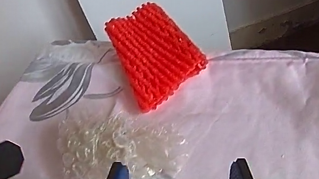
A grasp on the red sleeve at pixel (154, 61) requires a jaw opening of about six centimetres.
